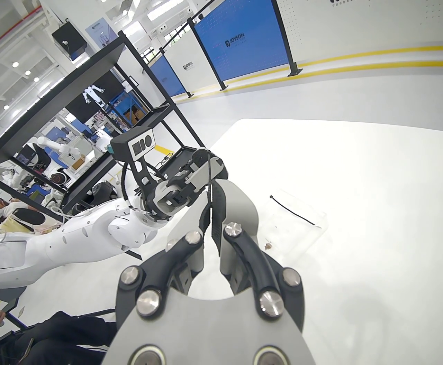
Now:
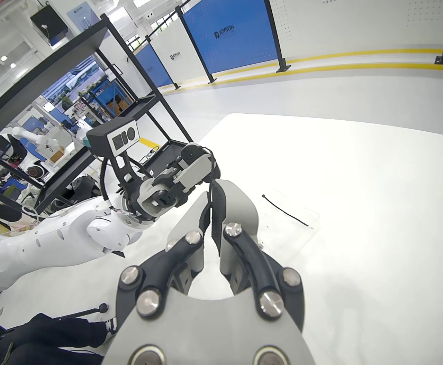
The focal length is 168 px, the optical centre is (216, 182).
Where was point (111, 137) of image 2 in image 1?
[131, 144]
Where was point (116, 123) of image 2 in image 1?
[135, 131]
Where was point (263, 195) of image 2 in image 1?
[270, 196]
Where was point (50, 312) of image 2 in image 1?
[69, 310]
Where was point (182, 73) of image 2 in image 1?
[195, 82]
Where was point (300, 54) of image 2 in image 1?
[311, 57]
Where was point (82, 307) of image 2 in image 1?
[100, 306]
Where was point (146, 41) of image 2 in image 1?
[160, 53]
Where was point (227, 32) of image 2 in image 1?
[237, 40]
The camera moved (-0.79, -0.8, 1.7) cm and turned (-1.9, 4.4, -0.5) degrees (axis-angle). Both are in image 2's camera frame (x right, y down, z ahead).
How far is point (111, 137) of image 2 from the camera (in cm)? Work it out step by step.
Match in image 1: (131, 144)
Lens distortion: small
With the camera's turn undone = (131, 144) rotated by (1.9, -4.4, 0.5) degrees = (114, 135)
Shift in x = 114 - 111 = 3 px, too small to triangulate
Depth by eye: about 19.8 cm
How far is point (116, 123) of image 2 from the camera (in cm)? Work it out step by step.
Match in image 1: (135, 131)
Lens distortion: small
With the camera's turn undone = (135, 131) rotated by (1.9, -4.4, 0.5) degrees = (118, 122)
Shift in x = 118 - 116 = 2 px, too small to triangulate
Depth by eye: about 21.3 cm
